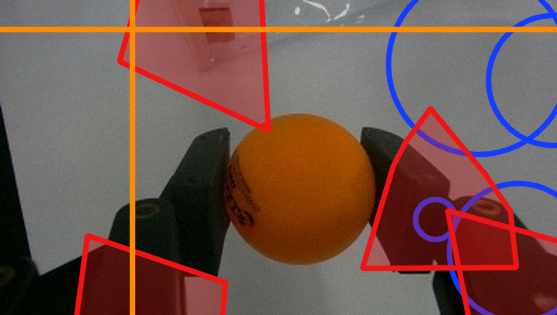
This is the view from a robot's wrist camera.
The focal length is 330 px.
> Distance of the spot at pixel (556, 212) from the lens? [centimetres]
21.0 cm
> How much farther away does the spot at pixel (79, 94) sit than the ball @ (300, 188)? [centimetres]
16.2 cm
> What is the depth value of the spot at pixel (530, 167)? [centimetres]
21.4 cm
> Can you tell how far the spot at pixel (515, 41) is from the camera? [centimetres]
22.2 cm
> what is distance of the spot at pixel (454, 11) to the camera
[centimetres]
22.7 cm
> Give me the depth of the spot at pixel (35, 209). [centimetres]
24.0 cm
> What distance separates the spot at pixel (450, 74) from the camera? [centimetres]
22.3 cm
